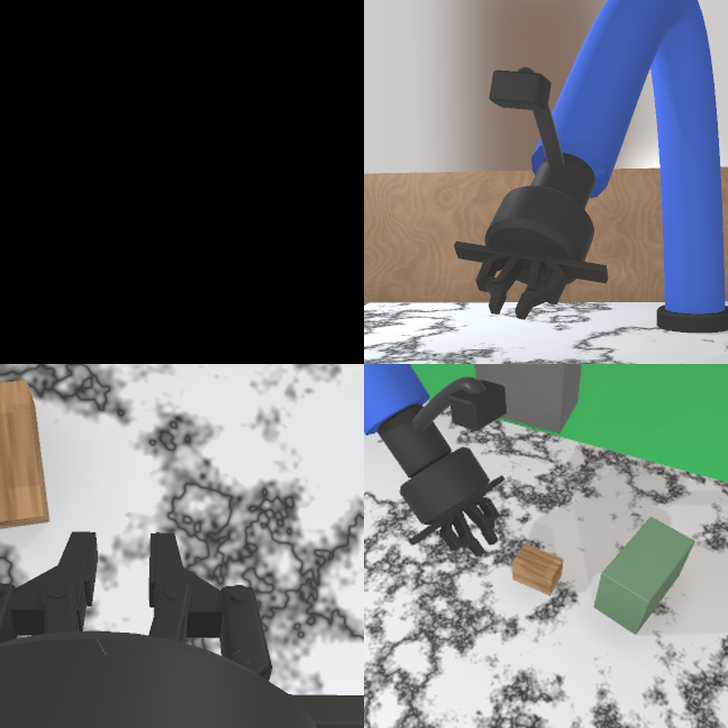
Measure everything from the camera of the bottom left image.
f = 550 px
How far is pixel x=187, y=368 located from pixel x=320, y=707? Use meters.

about 0.166 m

How far is pixel x=314, y=518 located from pixel x=147, y=555? Use meters.

about 0.075 m

How far is pixel x=344, y=689 located from pixel x=346, y=526? Use meters.

about 0.069 m

Give me the depth of pixel x=344, y=689. Use meters.

about 0.243 m

What's the distance from my viewpoint to pixel x=187, y=368? Use meters.

about 0.234 m

Pixel x=346, y=526 or pixel x=320, y=707: which one is farther away from the camera?

pixel x=346, y=526

If I'm looking through this camera, how far away is pixel x=147, y=555? Use meters.

about 0.230 m

Guess how far pixel x=314, y=518 is from the lens. Use meters.

about 0.243 m

